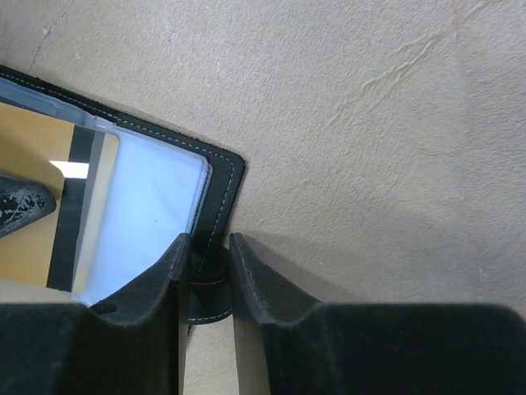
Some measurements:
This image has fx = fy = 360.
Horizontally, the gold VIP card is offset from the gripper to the left.
